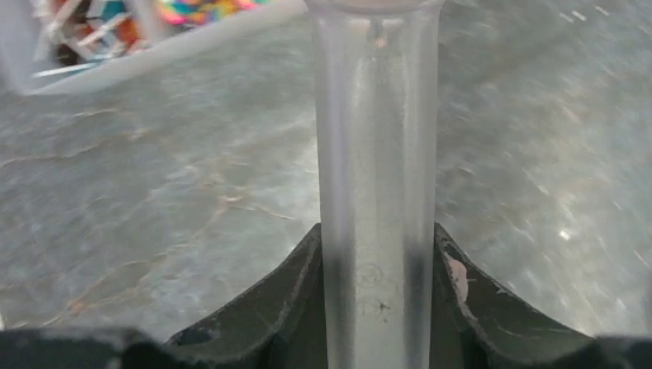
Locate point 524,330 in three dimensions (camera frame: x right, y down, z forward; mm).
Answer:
(29, 21, 72)

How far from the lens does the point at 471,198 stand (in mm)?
308

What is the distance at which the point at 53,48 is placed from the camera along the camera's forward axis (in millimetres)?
297

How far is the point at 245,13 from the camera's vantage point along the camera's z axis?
0.274m

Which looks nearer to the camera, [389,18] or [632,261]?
[389,18]

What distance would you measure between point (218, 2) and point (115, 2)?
6.4cm

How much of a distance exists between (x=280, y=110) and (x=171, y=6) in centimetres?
8.2

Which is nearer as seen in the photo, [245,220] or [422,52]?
[422,52]

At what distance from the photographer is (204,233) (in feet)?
1.096

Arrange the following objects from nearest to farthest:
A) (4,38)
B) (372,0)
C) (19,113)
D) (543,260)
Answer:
(372,0) < (4,38) < (543,260) < (19,113)

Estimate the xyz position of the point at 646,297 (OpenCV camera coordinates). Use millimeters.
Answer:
(203, 72, 304)

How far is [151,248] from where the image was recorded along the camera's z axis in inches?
13.42

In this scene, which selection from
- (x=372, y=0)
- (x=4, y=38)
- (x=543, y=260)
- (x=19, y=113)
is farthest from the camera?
(x=19, y=113)

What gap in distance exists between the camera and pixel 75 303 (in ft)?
1.164

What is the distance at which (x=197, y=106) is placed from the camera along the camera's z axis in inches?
12.58

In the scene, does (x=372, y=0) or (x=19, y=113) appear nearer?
(x=372, y=0)

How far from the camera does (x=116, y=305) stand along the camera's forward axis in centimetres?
35.1

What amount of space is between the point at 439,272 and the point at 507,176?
0.219 meters

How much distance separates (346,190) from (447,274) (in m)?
0.028

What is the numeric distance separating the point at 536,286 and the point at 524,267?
15 mm

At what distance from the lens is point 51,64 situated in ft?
0.975

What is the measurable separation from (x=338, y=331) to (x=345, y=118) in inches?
1.88

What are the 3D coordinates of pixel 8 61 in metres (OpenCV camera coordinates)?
(-0.162, -0.064, 0.281)
